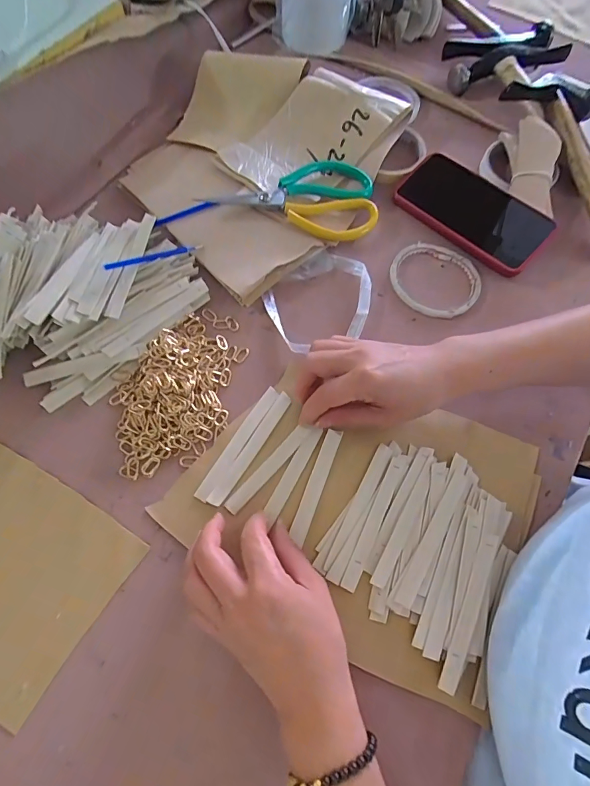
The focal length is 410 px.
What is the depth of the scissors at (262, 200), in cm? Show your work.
Edge pixels: (157, 219), (377, 219)
Physical size parallel to the image plane ≈ 24.3 cm
Apparent size = 377 - 157 = 220 px
Distance = focal length · physical size / apparent size = 410 · 24.3 / 220 = 45.3 cm
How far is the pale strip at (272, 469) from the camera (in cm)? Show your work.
Edge pixels: (308, 428), (228, 511)
Physical size parallel to the image plane ≈ 10.1 cm
Apparent size = √((308 - 228)² + (511 - 428)²) = 115 px
Distance = focal length · physical size / apparent size = 410 · 10.1 / 115 = 36.0 cm
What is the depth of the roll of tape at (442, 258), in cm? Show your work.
Edge pixels: (389, 279), (481, 279)
Physical size parallel to the image plane ≈ 9.7 cm
Apparent size = 481 - 389 = 92 px
Distance = focal length · physical size / apparent size = 410 · 9.7 / 92 = 43.2 cm
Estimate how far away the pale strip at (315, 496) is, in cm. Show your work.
Edge pixels: (334, 431), (294, 543)
Physical size parallel to the image plane ≈ 10.2 cm
Apparent size = √((334 - 294)² + (543 - 431)²) = 119 px
Distance = focal length · physical size / apparent size = 410 · 10.2 / 119 = 35.1 cm
